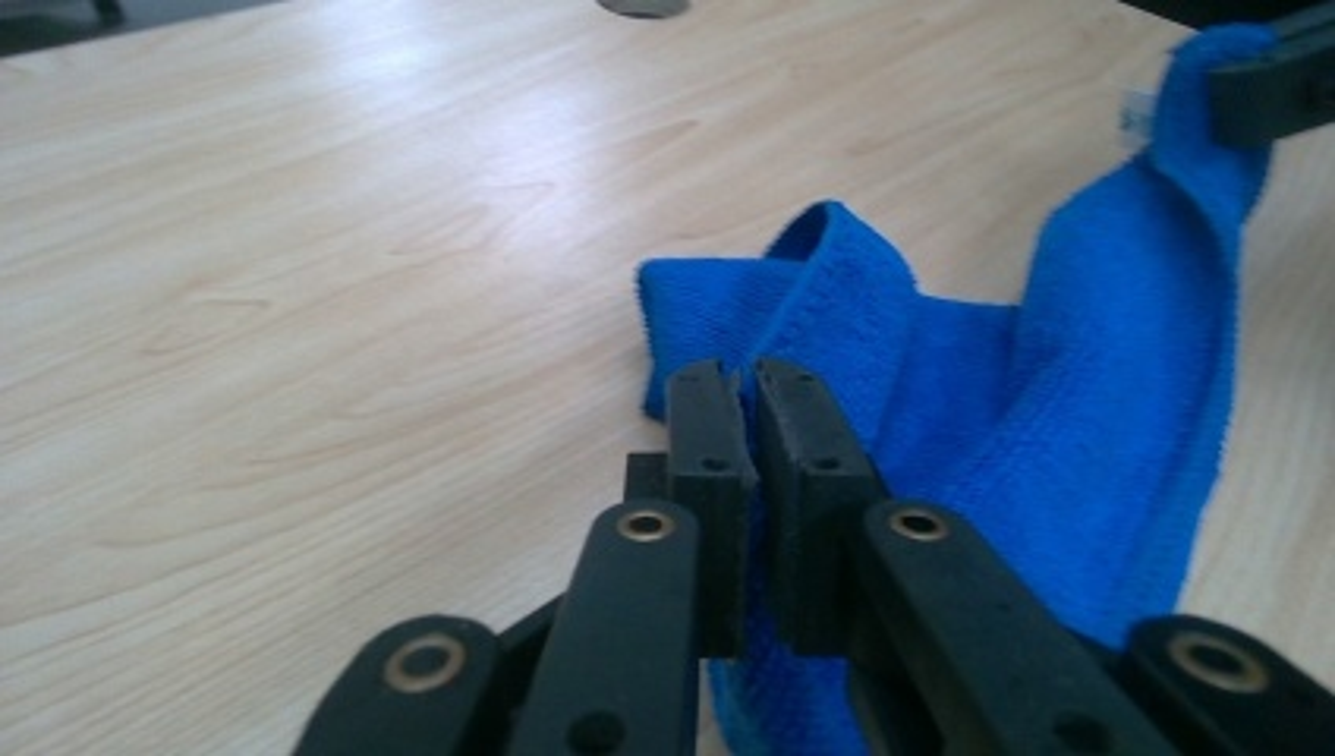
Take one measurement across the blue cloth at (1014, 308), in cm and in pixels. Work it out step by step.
Actual size: about 12.9 cm
Opposite edges: (690, 258), (1232, 342)
Size in the image = sqrt((1232 - 690)^2 + (342 - 258)^2) = 548 px
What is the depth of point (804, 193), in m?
0.250
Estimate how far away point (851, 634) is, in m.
0.076
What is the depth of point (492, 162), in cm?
24.7
